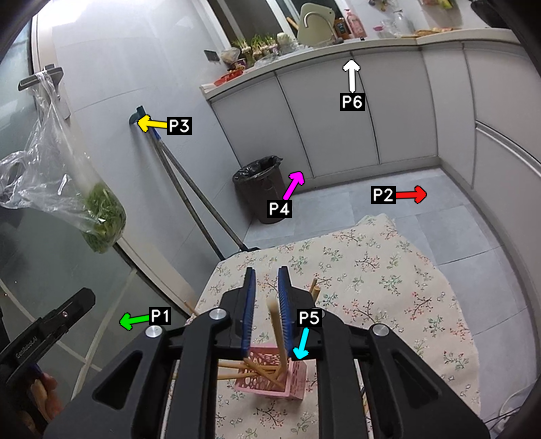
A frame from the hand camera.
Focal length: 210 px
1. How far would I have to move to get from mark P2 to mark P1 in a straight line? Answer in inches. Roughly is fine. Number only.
51
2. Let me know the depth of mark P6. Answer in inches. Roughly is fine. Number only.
29
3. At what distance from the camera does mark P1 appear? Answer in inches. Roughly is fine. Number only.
14
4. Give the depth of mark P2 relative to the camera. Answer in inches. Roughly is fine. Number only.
33
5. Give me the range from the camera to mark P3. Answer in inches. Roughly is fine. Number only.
23
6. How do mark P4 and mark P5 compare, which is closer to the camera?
mark P5
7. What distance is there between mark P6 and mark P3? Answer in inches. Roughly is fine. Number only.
39
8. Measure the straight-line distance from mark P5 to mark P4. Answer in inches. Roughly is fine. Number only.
48
